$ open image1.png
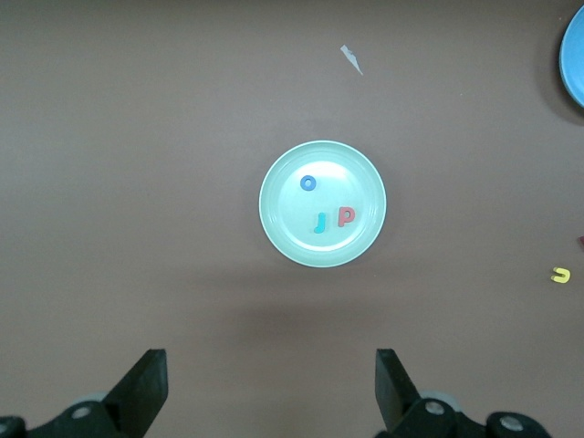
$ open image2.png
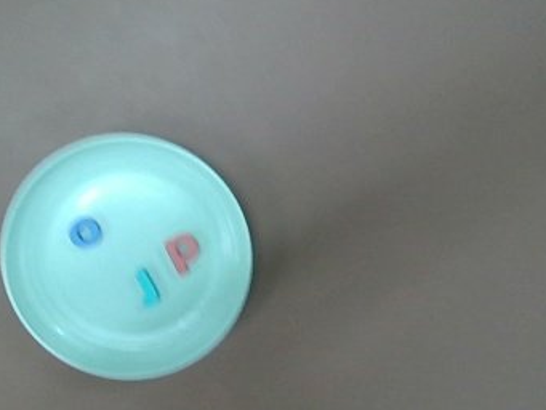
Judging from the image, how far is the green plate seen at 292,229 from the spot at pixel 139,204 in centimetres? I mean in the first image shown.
about 25.6 centimeters

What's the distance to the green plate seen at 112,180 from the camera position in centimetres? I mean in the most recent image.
about 49.3 centimeters

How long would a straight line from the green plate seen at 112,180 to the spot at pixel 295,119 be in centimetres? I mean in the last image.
about 15.6 centimeters

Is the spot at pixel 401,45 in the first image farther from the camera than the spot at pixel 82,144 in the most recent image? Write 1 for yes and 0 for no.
1

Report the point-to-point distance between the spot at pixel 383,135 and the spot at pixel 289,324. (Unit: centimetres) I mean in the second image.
about 17.8 centimeters

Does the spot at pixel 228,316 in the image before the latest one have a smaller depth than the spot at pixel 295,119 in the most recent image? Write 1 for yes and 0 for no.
0

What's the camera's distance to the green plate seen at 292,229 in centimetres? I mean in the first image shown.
about 57.3 centimeters

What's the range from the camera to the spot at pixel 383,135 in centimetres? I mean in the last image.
about 52.3 centimeters

